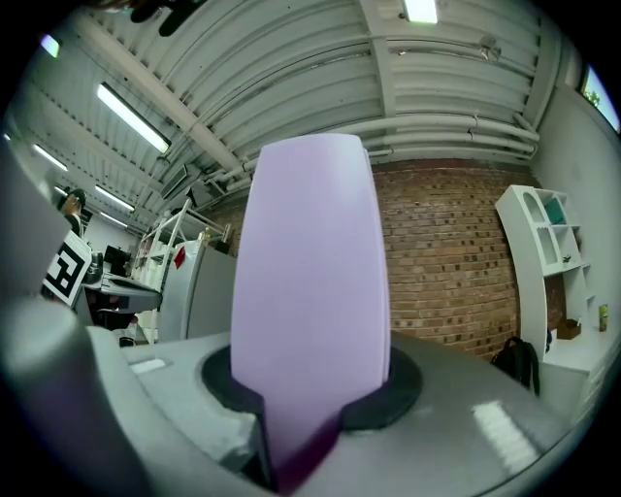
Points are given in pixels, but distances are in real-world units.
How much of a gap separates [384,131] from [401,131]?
0.16 meters

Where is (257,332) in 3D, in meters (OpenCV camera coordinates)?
(-0.024, 0.038, 0.058)

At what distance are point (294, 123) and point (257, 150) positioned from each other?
2.020 feet

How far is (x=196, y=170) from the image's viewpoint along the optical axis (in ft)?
5.68

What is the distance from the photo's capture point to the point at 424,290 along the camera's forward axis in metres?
0.81

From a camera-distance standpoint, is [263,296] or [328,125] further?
[328,125]

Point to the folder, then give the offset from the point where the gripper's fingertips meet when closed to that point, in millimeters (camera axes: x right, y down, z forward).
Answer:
(311, 290), offset (8, -34, -45)

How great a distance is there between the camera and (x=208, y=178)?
5.780 feet

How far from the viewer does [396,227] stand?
41.03 inches

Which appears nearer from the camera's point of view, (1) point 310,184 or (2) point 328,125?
(1) point 310,184

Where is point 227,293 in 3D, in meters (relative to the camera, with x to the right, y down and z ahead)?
(-0.684, 0.386, 1.091)

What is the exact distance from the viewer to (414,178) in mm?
1121

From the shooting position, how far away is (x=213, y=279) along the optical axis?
979 millimetres

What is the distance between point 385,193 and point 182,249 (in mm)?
1775

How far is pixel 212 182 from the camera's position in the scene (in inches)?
68.15

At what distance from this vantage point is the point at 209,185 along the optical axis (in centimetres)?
181.6

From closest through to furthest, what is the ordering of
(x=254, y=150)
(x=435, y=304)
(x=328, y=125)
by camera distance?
(x=435, y=304) → (x=328, y=125) → (x=254, y=150)

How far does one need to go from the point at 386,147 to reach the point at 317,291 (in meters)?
1.64
